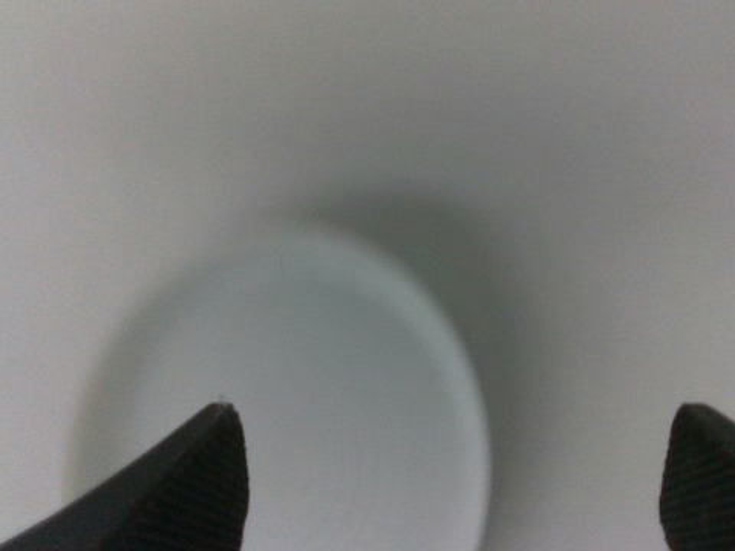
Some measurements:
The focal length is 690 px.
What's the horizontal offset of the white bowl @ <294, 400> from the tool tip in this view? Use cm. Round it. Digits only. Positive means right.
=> -6
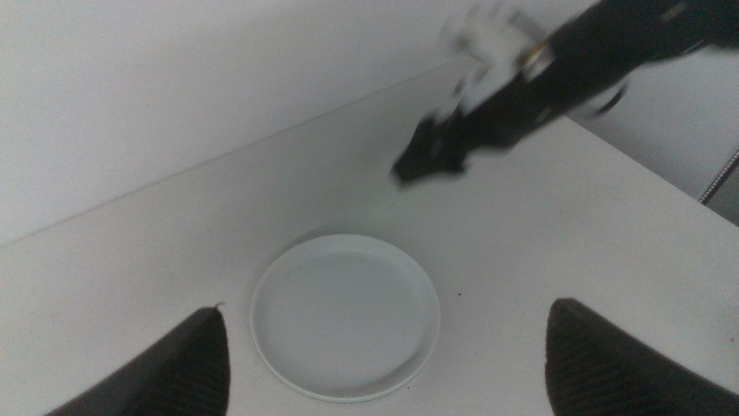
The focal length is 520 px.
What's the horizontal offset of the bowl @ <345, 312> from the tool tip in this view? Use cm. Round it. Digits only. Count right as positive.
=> -3
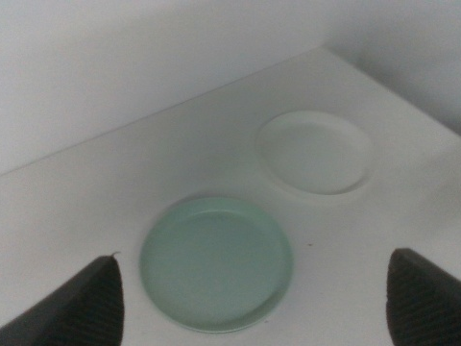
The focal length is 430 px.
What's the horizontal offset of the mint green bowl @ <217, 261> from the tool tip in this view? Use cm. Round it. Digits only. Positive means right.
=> -3
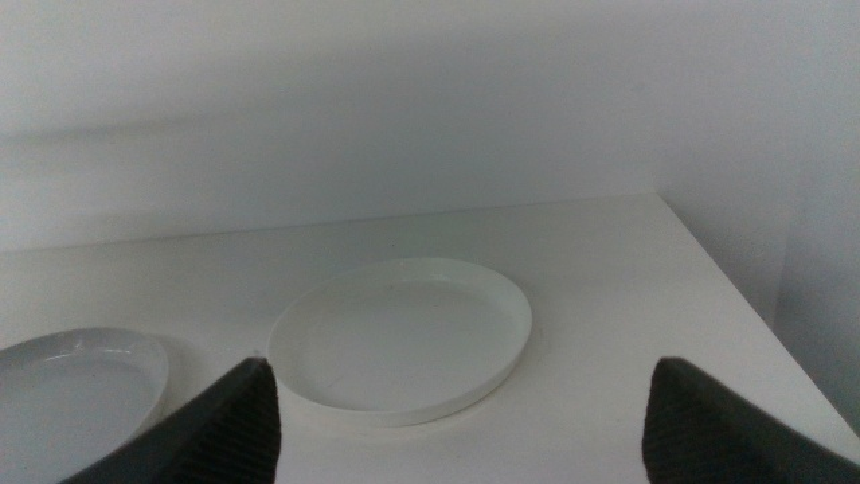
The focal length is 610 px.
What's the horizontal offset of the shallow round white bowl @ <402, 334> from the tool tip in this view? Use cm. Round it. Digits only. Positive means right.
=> -3
